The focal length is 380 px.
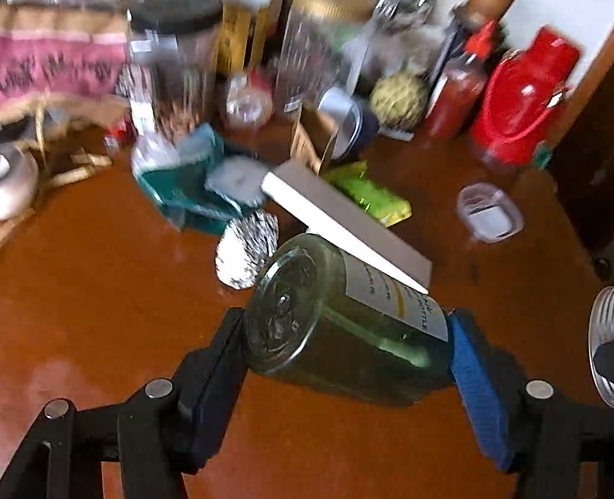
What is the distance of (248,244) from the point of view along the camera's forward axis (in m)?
0.271

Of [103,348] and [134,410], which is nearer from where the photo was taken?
[134,410]

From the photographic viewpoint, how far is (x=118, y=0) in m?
0.360

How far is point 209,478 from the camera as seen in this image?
0.704 feet

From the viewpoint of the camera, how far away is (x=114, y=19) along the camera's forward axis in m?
0.354

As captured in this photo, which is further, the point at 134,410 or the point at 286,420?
the point at 286,420

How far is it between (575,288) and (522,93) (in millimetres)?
248

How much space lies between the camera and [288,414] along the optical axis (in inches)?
9.87

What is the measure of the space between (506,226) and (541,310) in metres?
0.109

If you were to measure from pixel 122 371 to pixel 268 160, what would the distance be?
256 millimetres

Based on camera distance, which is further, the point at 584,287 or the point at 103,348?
the point at 584,287

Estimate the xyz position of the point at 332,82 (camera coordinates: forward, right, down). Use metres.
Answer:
(0.393, 0.025, -0.189)

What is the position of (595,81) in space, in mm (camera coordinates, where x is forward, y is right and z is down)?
(673, 730, -423)

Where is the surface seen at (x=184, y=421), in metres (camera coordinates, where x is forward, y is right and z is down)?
(0.074, -0.028, 0.038)

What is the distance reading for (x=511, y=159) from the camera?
434mm

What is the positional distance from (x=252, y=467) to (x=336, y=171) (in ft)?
0.933

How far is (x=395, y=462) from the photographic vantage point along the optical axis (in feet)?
0.780

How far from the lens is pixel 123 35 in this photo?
1.171 ft

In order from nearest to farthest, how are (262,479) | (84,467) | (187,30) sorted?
(84,467)
(262,479)
(187,30)

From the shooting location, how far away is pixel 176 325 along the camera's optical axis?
0.275 meters

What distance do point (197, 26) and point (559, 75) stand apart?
1.328 ft

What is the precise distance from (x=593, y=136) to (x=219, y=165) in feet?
5.993

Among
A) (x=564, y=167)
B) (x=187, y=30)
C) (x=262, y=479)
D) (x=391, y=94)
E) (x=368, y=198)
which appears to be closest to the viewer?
(x=262, y=479)
